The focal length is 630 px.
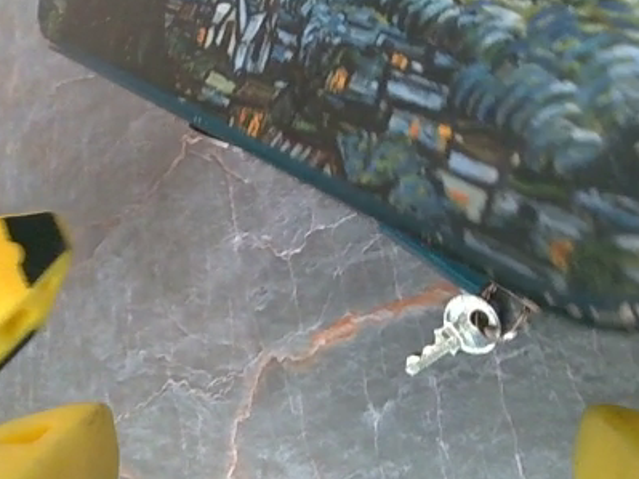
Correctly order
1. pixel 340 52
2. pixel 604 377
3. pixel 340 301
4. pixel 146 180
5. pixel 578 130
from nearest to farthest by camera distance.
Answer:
pixel 578 130, pixel 340 52, pixel 604 377, pixel 340 301, pixel 146 180

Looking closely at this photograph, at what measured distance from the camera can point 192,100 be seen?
0.351ft

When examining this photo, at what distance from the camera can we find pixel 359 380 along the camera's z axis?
0.565 ft

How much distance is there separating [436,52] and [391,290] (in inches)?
4.01

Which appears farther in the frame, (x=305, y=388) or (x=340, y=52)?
(x=305, y=388)

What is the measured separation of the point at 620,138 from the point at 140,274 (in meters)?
0.228

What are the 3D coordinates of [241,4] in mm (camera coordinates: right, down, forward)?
(-13, -38, 100)

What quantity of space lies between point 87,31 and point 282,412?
0.120 m

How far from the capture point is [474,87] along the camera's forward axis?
68 millimetres

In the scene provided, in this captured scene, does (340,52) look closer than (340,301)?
Yes

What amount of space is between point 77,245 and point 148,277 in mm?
68

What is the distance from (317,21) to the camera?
86 mm

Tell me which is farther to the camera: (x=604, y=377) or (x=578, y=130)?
(x=604, y=377)

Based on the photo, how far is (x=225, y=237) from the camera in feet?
0.724

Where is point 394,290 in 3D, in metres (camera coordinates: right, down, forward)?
(0.020, 0.013, 0.167)

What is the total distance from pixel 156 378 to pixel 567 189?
212 millimetres

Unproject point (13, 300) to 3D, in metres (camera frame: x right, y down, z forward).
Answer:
(-0.088, 0.017, 0.185)

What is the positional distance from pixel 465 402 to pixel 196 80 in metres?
0.096

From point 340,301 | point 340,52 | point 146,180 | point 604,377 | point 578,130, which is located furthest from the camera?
point 146,180

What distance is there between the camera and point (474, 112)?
0.223 feet

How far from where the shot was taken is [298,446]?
0.613 feet

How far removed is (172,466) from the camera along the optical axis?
0.230 metres

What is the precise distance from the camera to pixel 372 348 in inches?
6.71
